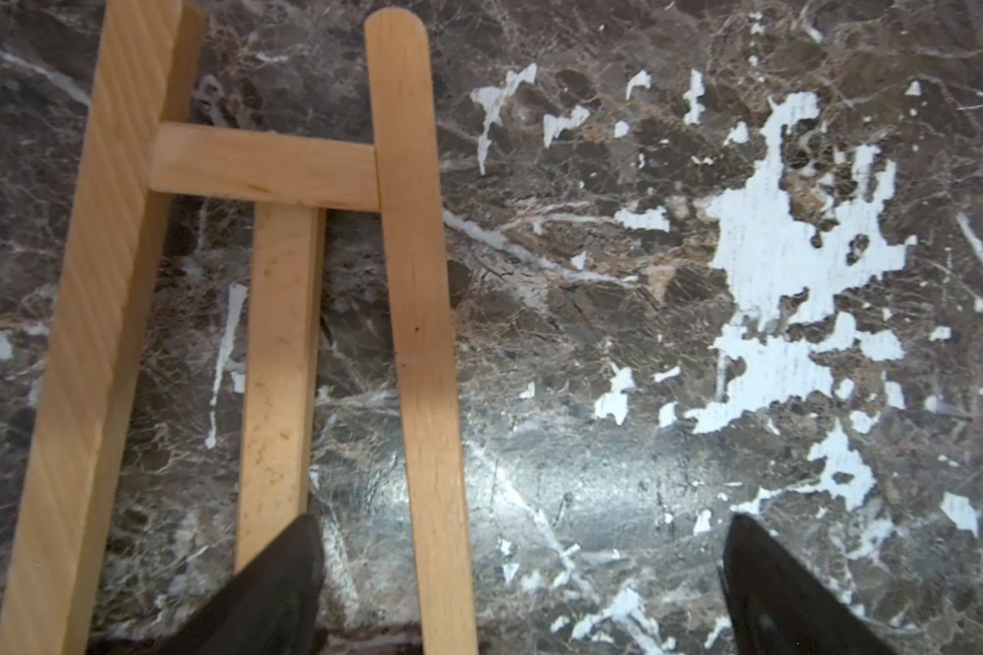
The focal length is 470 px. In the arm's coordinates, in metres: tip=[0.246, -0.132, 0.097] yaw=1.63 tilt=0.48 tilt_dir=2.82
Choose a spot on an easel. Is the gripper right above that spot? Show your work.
Easel: at (150, 157)
Spot straight below the gripper: (478, 406)
Offset right in the image ≈ -0.095 m
Offset up in the image ≈ 0.081 m
Image right, in the arm's axes = (cos(yaw), sin(yaw)) = (cos(1.63), sin(1.63)) = (-0.059, 0.998)
Image up, in the arm's axes = (-sin(yaw), cos(yaw)) = (-0.998, -0.059)
Move = offset right * image right + offset up * image up = -0.095 * (-0.059, 0.998) + 0.081 * (-0.998, -0.059) = (-0.075, -0.100) m
New position = tip + move = (0.246, -0.132) + (-0.075, -0.100) = (0.171, -0.232) m
Distance to move = sqrt((-0.075)^2 + (-0.100)^2) = 0.125 m
Lined up (within 0.02 m)? 0.125 >= 0.02, so no
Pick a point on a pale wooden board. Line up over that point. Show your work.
Pale wooden board: at (155, 21)
Spot straight below the gripper: (478, 406)
Offset right in the image ≈ -0.092 m
Offset up in the image ≈ 0.115 m
Image right, in the arm's axes = (cos(yaw), sin(yaw)) = (cos(1.63), sin(1.63)) = (-0.059, 0.998)
Image up, in the arm's axes = (-sin(yaw), cos(yaw)) = (-0.998, -0.059)
Move = offset right * image right + offset up * image up = -0.092 * (-0.059, 0.998) + 0.115 * (-0.998, -0.059) = (-0.109, -0.099) m
New position = tip + move = (0.246, -0.132) + (-0.109, -0.099) = (0.137, -0.231) m
Distance to move = sqrt((-0.109)^2 + (-0.099)^2) = 0.147 m
Already lined up (within 0.02 m)? 0.147 >= 0.02, so no
